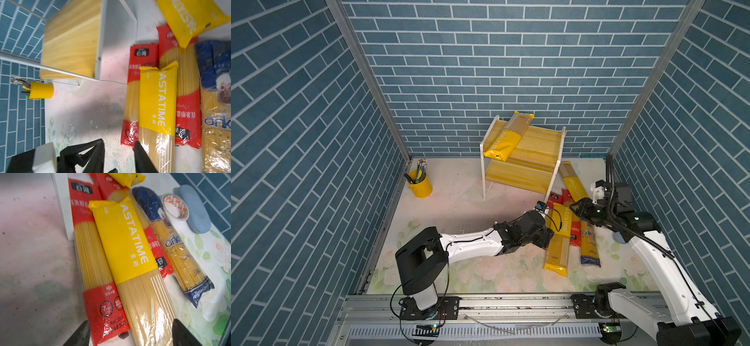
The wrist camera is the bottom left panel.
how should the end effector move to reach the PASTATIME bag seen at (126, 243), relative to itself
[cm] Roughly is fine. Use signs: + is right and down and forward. (-1, -1, +13)
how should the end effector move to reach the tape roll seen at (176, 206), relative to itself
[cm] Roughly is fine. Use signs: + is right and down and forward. (+14, -4, +32)
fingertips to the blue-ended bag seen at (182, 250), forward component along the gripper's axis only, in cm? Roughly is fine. 18
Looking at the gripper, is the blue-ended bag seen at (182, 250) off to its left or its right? right
